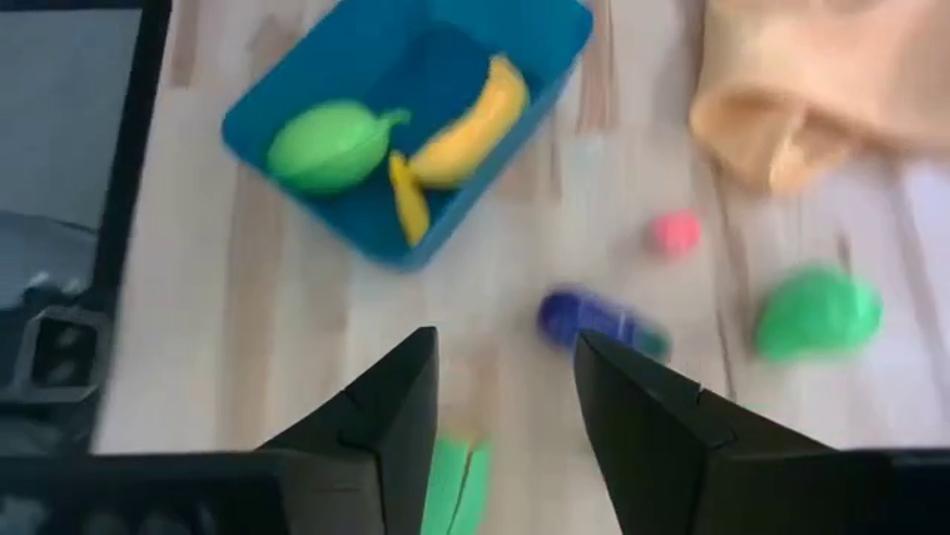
the green fruit @ (330,144) depth (from camera): 27cm.
the yellow banana @ (468,122) depth (from camera): 29cm.
width across the green fruit @ (330,144): 6cm.
